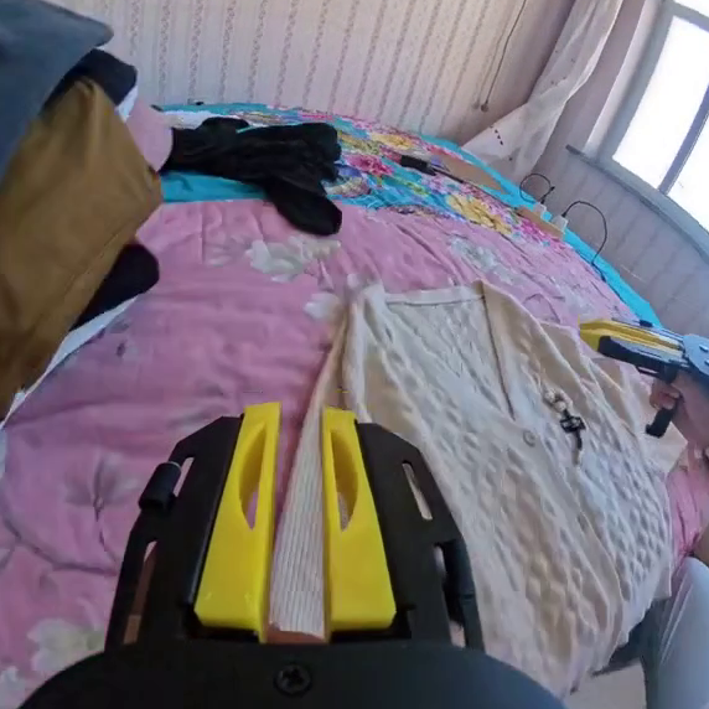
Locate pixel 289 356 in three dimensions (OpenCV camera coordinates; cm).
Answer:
(-8.3, 0.2, 44.1)

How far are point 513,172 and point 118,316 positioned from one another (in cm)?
256.4

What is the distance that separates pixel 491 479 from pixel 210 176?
0.893 meters

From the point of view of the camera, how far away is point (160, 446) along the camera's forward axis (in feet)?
1.013

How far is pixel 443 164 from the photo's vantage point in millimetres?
1527

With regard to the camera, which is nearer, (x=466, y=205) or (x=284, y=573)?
(x=284, y=573)

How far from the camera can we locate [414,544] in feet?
0.233

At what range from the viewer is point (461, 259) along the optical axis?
2.642ft

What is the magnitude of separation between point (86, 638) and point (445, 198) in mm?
1359

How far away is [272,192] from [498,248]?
627 millimetres

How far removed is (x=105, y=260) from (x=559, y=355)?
708 millimetres

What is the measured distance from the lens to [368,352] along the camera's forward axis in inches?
19.29

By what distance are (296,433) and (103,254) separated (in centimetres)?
26.1

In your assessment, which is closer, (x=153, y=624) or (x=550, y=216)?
(x=153, y=624)

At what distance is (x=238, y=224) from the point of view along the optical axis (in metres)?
0.646

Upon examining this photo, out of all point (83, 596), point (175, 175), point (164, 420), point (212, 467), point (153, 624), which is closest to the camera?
point (153, 624)

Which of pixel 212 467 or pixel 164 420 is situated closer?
pixel 212 467

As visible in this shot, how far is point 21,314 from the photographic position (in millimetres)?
173

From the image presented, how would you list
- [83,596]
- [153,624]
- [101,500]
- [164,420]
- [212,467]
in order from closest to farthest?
[153,624]
[212,467]
[83,596]
[101,500]
[164,420]

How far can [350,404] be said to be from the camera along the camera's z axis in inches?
16.06

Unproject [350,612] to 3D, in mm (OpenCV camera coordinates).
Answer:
(1, 49, 55)

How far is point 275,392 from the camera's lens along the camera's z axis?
394 millimetres

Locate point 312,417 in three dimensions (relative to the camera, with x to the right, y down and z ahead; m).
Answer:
(-0.044, 0.067, 0.367)
